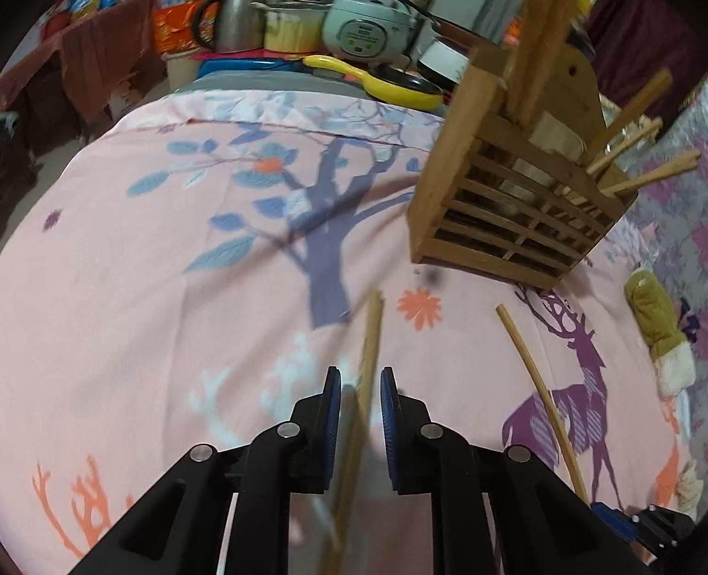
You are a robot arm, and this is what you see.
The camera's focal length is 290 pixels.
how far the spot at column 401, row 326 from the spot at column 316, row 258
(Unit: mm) Roughly 67 mm.
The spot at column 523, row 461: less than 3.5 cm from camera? nope
